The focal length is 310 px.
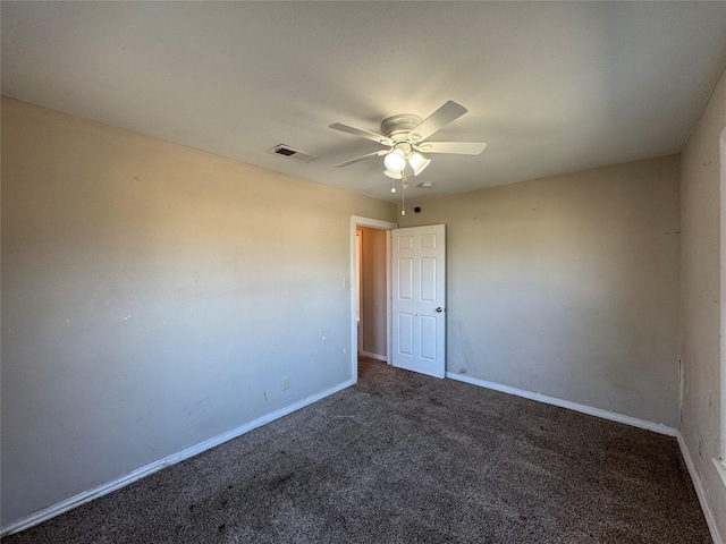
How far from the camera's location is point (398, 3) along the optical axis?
3.78 ft

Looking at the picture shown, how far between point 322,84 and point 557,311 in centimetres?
312

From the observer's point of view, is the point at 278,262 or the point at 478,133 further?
the point at 278,262

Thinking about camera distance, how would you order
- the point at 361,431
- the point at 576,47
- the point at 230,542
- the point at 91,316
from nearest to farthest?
the point at 576,47
the point at 230,542
the point at 91,316
the point at 361,431

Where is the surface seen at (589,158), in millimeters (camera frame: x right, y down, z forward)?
(2001, -1008, 2768)

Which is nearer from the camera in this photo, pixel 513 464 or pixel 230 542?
pixel 230 542

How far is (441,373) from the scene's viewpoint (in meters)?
4.11

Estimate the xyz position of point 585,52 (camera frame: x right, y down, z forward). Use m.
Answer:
(1.00, -0.99, 1.41)

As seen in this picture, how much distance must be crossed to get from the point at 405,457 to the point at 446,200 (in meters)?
3.05

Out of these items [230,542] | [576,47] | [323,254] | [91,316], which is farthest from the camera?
[323,254]

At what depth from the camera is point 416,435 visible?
8.94ft

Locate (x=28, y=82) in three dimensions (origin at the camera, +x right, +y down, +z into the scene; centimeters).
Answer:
(-171, -97, 161)

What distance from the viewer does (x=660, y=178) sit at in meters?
2.71

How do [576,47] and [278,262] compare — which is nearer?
[576,47]

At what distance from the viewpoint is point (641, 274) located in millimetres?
2811

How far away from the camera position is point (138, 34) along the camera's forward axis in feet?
4.25

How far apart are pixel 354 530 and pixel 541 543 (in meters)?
1.00

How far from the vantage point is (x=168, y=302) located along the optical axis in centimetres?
237

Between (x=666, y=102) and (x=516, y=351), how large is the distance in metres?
2.59

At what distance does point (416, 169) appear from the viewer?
6.98 feet

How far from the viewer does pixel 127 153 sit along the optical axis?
7.11 ft

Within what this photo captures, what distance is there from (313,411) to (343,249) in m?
1.82

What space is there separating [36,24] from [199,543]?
8.26ft
